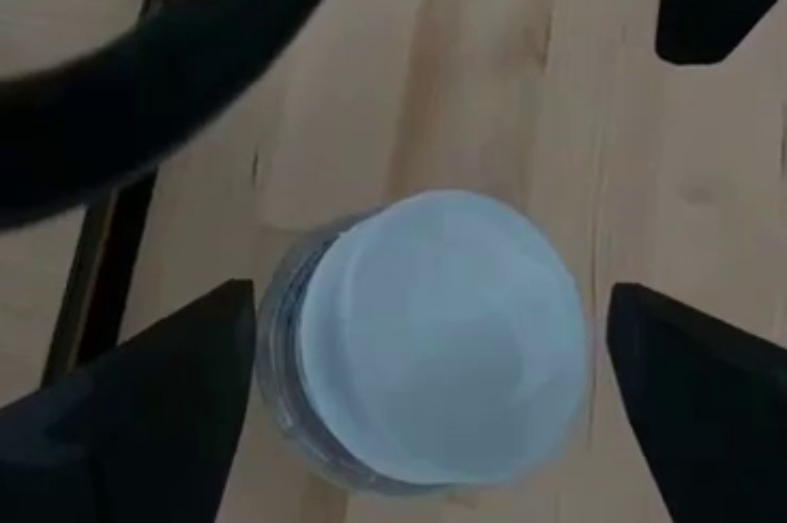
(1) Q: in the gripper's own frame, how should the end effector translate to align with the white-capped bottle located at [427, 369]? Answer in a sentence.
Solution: Move 0.002 meters to the left and 0.010 meters down to align with the white-capped bottle located at [427, 369].
